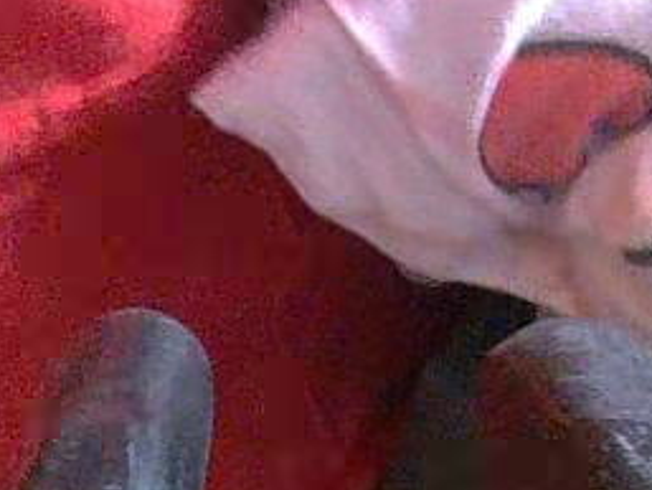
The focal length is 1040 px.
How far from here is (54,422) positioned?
0.251 ft

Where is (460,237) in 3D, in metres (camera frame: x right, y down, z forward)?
(0.045, -0.002, 0.349)

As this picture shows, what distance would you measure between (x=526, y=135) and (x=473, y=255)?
61mm

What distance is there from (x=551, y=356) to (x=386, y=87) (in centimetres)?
21.3

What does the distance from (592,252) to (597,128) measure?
3.9 centimetres

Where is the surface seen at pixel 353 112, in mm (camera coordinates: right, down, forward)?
(8, -38, 305)

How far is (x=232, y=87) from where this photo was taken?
30.3cm

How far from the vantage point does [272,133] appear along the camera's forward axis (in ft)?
1.025

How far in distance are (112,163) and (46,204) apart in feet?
0.078

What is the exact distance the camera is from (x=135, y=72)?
291 mm

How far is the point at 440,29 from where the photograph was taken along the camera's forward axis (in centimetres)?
28.9

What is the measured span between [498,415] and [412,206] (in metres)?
0.236

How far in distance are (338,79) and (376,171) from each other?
0.035 metres

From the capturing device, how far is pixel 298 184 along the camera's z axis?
12.96 inches

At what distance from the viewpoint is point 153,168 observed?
0.332m

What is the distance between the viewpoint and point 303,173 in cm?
32.5

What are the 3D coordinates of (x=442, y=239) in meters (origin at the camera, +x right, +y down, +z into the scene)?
(0.039, -0.001, 0.352)

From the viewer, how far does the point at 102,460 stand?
6.9 centimetres

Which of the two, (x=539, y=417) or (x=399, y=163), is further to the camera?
(x=399, y=163)
